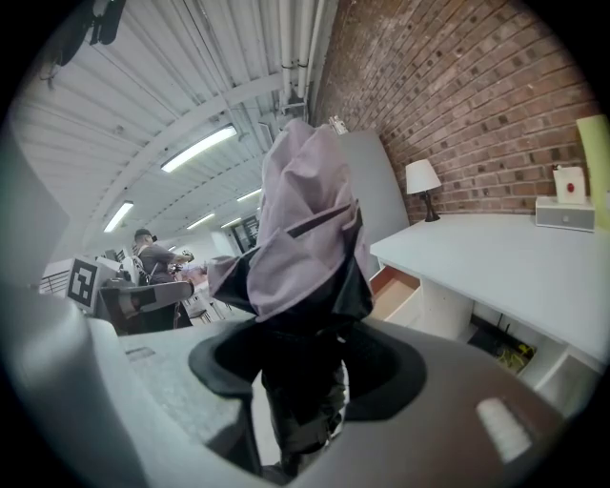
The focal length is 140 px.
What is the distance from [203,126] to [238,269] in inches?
102.41

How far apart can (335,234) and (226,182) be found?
4201 millimetres

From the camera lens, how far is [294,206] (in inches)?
3.14

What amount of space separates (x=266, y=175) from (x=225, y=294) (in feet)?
0.268

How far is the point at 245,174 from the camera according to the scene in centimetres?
341.5

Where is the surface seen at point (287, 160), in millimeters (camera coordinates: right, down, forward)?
(-12, -53, 83)

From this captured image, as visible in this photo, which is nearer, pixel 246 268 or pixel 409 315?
pixel 246 268

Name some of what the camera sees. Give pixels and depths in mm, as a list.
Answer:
- umbrella [306,220]: 78 mm
- drawer [396,287]: 697 mm

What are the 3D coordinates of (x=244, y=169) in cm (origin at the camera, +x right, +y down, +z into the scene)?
(-151.5, -185.2, 311.9)

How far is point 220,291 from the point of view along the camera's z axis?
0.079 metres

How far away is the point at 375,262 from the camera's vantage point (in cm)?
97.9

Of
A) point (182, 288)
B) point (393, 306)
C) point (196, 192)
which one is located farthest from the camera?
point (196, 192)

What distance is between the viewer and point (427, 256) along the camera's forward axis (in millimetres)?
435

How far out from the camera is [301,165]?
0.077 meters

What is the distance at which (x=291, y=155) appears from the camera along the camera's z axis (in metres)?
0.082

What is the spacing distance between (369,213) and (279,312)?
1000 mm

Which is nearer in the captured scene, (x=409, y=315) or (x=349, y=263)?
(x=349, y=263)

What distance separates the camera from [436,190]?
0.689m
